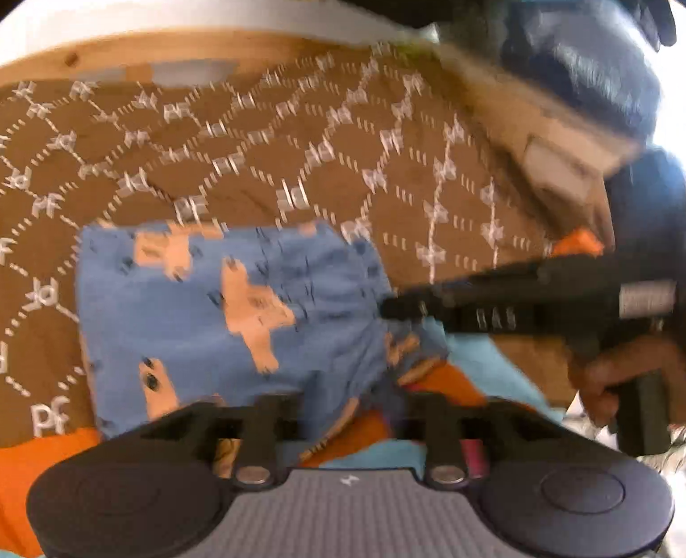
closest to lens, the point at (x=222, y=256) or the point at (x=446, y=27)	point at (x=222, y=256)
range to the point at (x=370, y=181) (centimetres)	35.6
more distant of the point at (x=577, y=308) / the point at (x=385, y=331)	point at (x=385, y=331)
